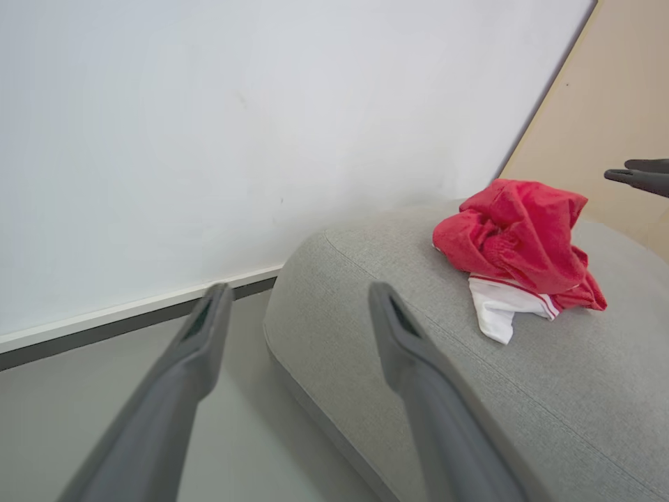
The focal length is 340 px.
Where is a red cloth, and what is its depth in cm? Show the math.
Location: (503, 241)
Edge pixels: (515, 280), (551, 187)
Size in pixels = √((551 − 515)² + (280 − 187)²) = 100 px
Actual size ≈ 11.6 cm
Distance = focal length × actual size ÷ size in pixels = 340 × 11.6 ÷ 100 = 39.4 cm
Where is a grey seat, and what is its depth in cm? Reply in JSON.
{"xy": [589, 391], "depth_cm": 33.3}
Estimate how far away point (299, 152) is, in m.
0.687
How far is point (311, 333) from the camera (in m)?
0.491
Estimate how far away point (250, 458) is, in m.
0.528
